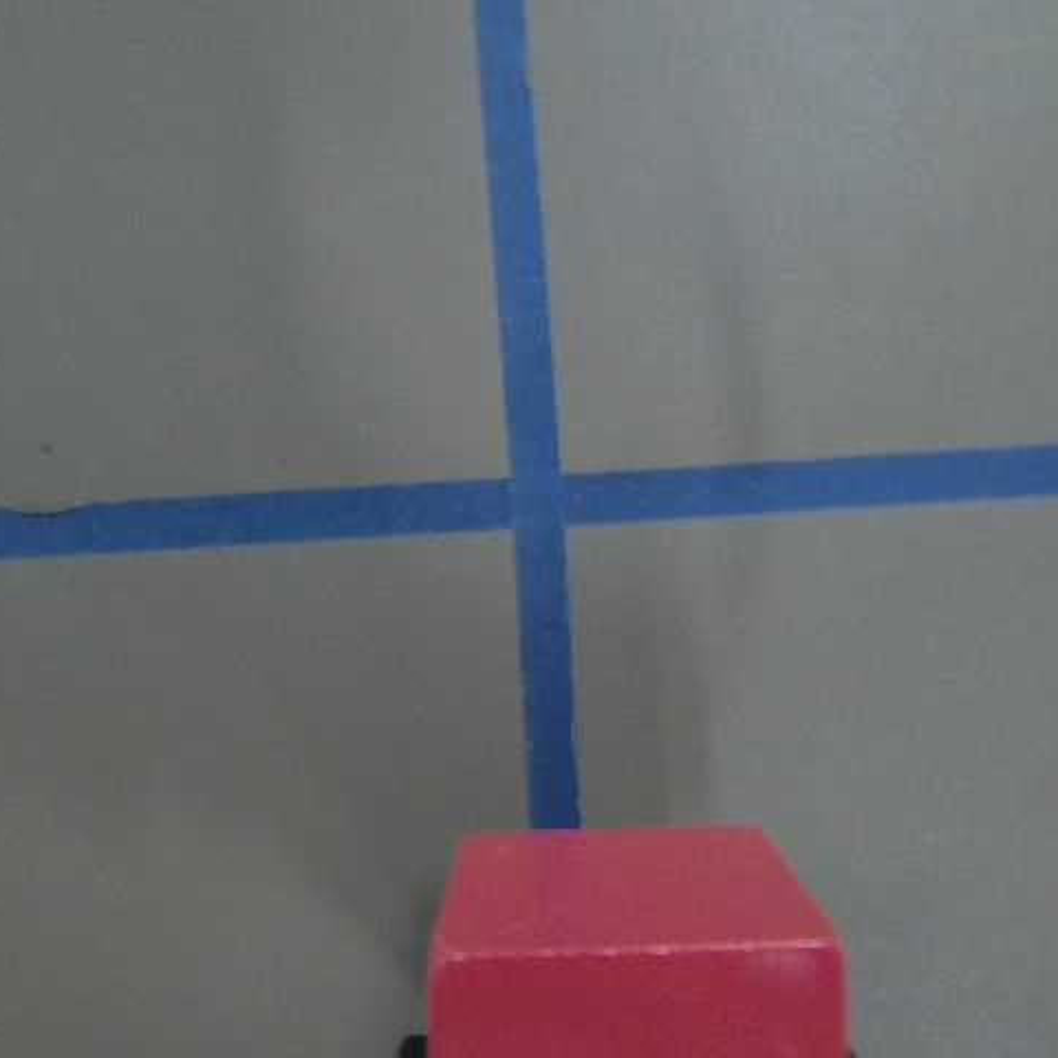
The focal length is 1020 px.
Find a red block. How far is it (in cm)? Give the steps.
Location: (671, 937)
Endpoints: (433, 942), (838, 942)
Size in the image = 838 - 433 = 405 px
Actual size ≈ 5.0 cm
Distance from the camera = focal length · actual size / size in the image = 1020 · 5.0 / 405 = 12.6 cm
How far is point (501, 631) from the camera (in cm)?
19.9
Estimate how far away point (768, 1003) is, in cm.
12.4
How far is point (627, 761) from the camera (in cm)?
19.9
